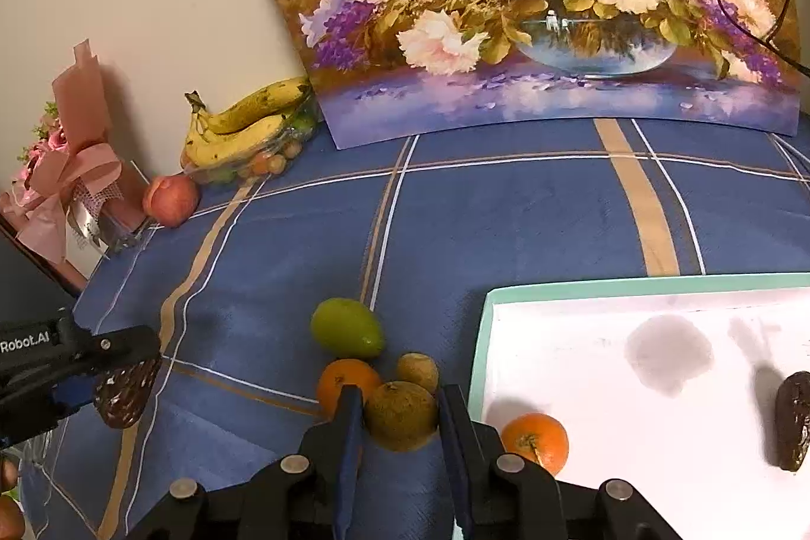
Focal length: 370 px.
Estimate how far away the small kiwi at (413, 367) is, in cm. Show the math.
True span ≈ 2.6 cm
Endpoints: (397, 361), (439, 378)
Span in the image = √((439 − 397)² + (378 − 361)²) = 45 px
Depth = focal length × true span / span in the image = 370 × 2.6 / 45 = 21.4 cm
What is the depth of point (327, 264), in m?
0.297
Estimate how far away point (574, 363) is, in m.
0.187
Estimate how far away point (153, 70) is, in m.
0.404
